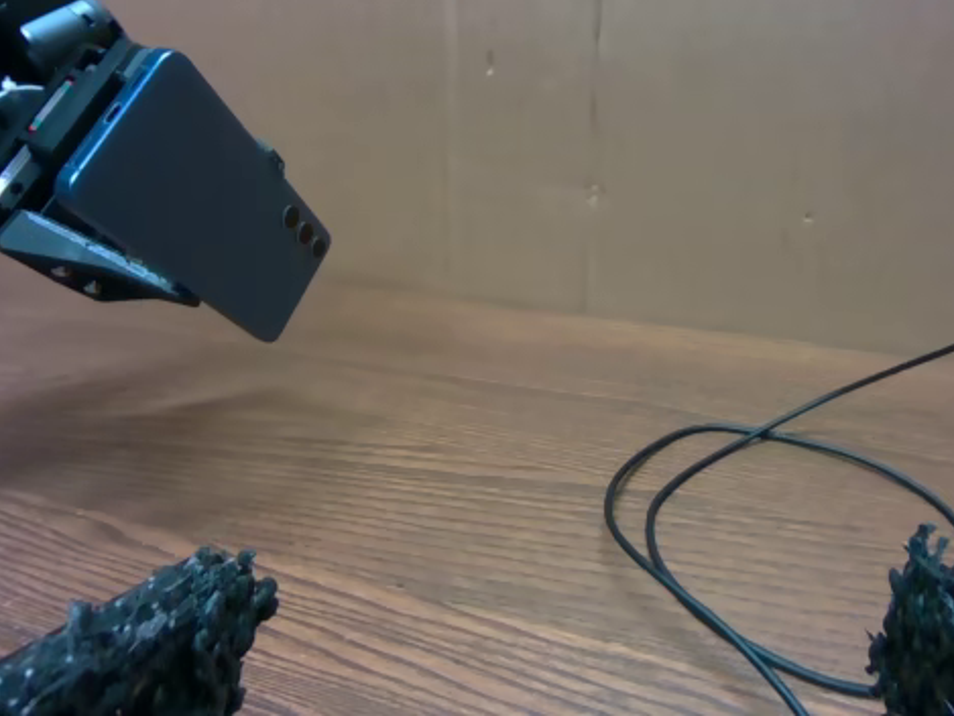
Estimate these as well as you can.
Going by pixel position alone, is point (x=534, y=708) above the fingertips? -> no
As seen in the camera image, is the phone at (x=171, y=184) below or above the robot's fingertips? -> above
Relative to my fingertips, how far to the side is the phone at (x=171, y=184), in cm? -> 16.9 centimetres to the left
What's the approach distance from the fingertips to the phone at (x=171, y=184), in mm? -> 203 millimetres
